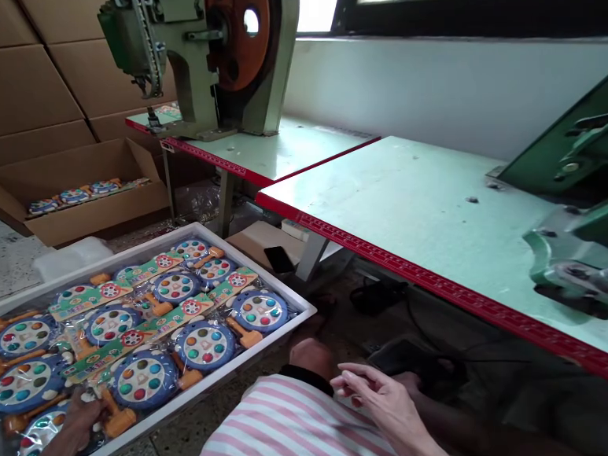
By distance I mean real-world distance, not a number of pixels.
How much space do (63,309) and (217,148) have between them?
0.864m

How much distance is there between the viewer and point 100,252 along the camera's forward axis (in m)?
0.819

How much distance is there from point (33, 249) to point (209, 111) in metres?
1.448

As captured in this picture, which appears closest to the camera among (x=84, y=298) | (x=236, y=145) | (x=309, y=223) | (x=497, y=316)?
(x=497, y=316)

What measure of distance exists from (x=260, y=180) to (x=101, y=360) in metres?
0.783

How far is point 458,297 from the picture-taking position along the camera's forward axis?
42.1 cm

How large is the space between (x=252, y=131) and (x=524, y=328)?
972 millimetres

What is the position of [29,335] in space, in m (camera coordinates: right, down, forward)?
(-0.776, 0.407, 0.477)

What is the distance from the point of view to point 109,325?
535 millimetres

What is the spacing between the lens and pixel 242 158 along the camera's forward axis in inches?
31.74

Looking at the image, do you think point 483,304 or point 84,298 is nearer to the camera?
point 483,304

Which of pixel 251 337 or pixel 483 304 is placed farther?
pixel 251 337

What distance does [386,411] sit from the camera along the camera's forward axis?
1.111ft

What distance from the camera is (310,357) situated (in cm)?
54.1

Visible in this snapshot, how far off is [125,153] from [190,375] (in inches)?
60.86

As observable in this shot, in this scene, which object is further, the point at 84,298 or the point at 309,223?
the point at 84,298

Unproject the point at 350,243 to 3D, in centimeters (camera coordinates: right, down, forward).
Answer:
(7.5, 3.7, 47.5)

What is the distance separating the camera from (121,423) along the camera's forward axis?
0.365 meters

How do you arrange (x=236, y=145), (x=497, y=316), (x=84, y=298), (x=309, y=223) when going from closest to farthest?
(x=497, y=316) → (x=309, y=223) → (x=84, y=298) → (x=236, y=145)

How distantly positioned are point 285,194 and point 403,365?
859 mm

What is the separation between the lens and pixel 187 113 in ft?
2.716

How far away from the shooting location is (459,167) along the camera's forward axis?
732mm

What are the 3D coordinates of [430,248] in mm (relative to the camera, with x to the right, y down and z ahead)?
(190, 47, 469)
